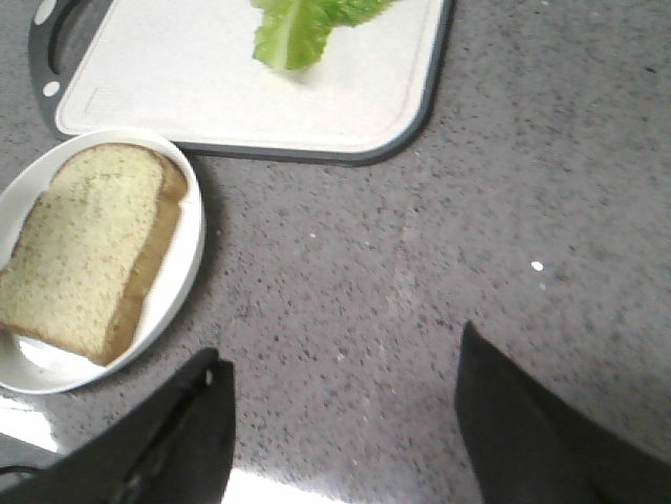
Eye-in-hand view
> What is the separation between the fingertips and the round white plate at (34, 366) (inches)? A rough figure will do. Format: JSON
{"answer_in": 11}
